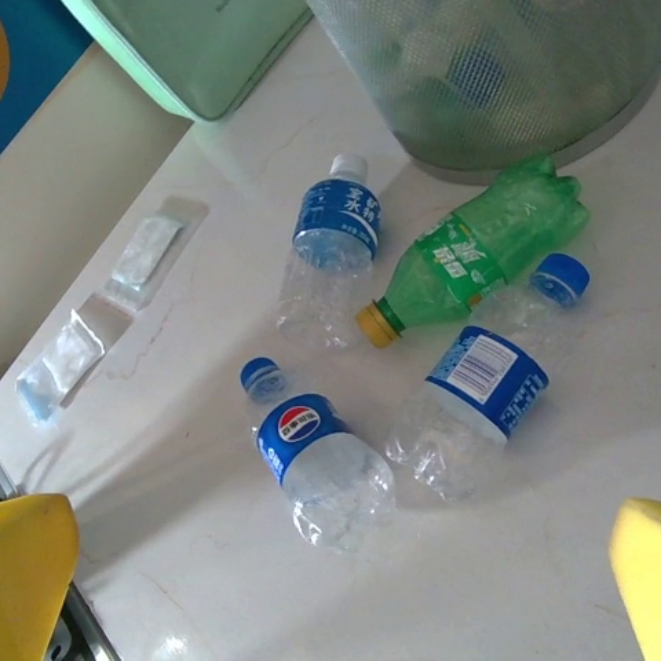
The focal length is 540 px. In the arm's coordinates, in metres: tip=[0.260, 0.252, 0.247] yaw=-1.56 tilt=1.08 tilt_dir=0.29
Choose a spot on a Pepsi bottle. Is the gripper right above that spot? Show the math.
Pepsi bottle: pixel (311, 462)
Spot straight below the gripper: (551, 611)
Error right in the image ≈ -0.108 m
Error up in the image ≈ 0.075 m
Image right, in the arm's axes = (cos(yaw), sin(yaw)) = (cos(-1.56), sin(-1.56)) = (0.011, -1.000)
Image up, in the arm's axes = (-sin(yaw), cos(yaw)) = (1.000, 0.011)
Move = error right × image right + error up × image up = -0.108 × (0.011, -1.000) + 0.075 × (1.000, 0.011) = (0.074, 0.109) m
New position = tip + move = (0.260, 0.252) + (0.074, 0.109) = (0.334, 0.361) m
Distance to move = √(0.074² + 0.109²) = 0.132 m
Lined up (within 0.02 m)? 0.132 ≥ 0.02, so no
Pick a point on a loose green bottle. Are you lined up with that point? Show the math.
Loose green bottle: pixel (477, 248)
Spot straight below the gripper: (551, 611)
Error right in the image ≈ 0.001 m
Error up in the image ≈ 0.193 m
Image right, in the arm's axes = (cos(yaw), sin(yaw)) = (cos(-1.56), sin(-1.56)) = (0.011, -1.000)
Image up, in the arm's axes = (-sin(yaw), cos(yaw)) = (1.000, 0.011)
Move = error right × image right + error up × image up = 0.001 × (0.011, -1.000) + 0.193 × (1.000, 0.011) = (0.193, 0.001) m
New position = tip + move = (0.260, 0.252) + (0.193, 0.001) = (0.453, 0.253) m
Distance to move = √(0.193² + 0.001²) = 0.193 m
Lined up (within 0.02 m)? 0.193 ≥ 0.02, so no
